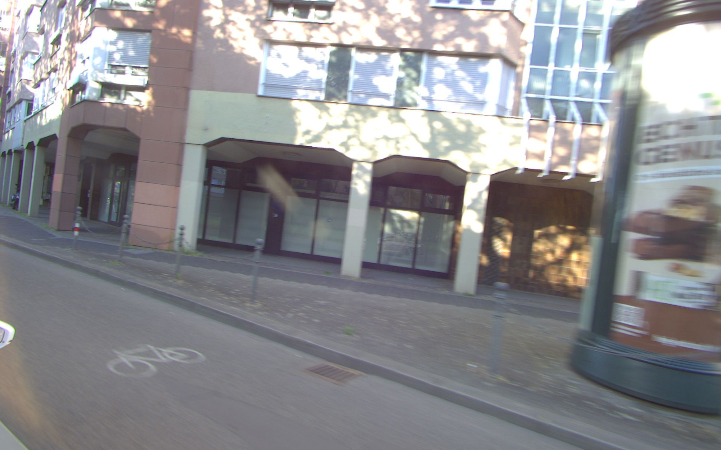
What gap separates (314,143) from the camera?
10.4 metres

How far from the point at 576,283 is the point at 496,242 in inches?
109

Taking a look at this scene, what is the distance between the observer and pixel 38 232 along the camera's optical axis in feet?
40.4

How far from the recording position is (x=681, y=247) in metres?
3.94

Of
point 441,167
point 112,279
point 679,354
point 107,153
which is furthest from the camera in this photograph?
point 107,153

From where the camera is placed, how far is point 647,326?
406 centimetres

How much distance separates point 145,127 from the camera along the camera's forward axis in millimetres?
10961

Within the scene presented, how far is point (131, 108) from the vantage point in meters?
11.0

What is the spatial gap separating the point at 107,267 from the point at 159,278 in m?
1.37

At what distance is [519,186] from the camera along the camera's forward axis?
12.1 metres

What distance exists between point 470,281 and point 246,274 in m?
5.77

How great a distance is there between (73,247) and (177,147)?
364cm

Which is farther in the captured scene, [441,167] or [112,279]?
[441,167]

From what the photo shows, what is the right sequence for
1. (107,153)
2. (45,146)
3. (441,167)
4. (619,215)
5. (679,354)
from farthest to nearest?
(45,146) → (107,153) → (441,167) → (619,215) → (679,354)

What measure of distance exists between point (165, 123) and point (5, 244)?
498 centimetres

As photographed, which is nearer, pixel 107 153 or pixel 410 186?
pixel 410 186

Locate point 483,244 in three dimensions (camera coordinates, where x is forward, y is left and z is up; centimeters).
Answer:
(1222, -400, -30)

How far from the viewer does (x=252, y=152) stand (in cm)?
1237

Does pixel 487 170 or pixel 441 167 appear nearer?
pixel 487 170

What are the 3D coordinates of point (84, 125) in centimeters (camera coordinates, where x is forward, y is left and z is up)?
(1118, 838, 320)

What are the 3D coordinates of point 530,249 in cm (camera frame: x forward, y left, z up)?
(1203, -547, -45)

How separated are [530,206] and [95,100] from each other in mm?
13905

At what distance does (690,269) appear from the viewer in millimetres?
3922
